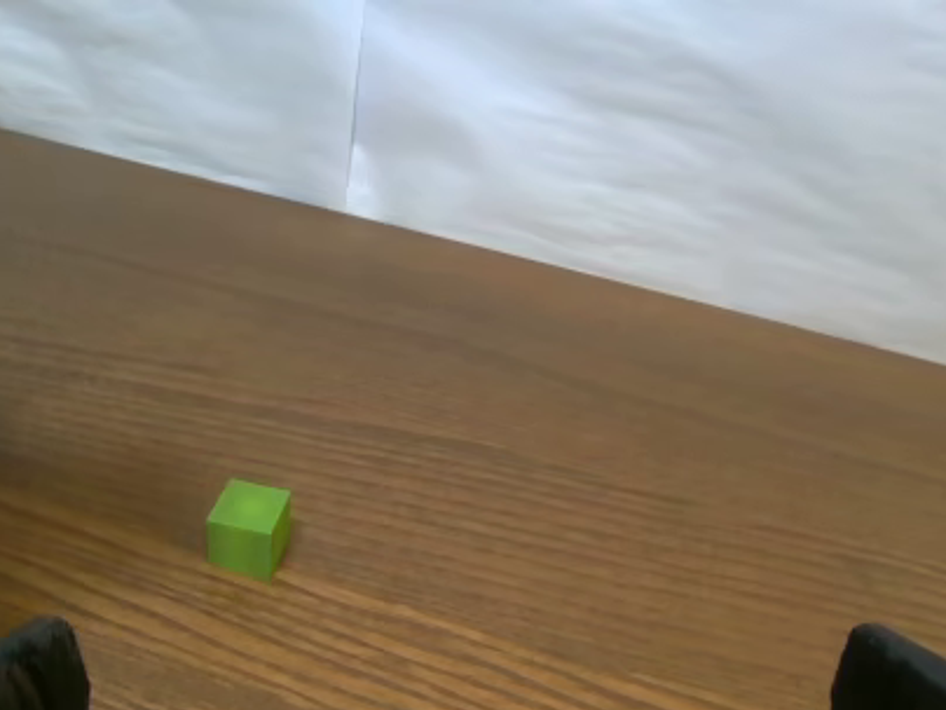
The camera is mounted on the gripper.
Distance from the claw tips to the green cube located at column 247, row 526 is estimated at 222 mm.
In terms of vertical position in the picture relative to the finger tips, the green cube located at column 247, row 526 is further up.
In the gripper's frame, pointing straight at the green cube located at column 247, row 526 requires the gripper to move down.
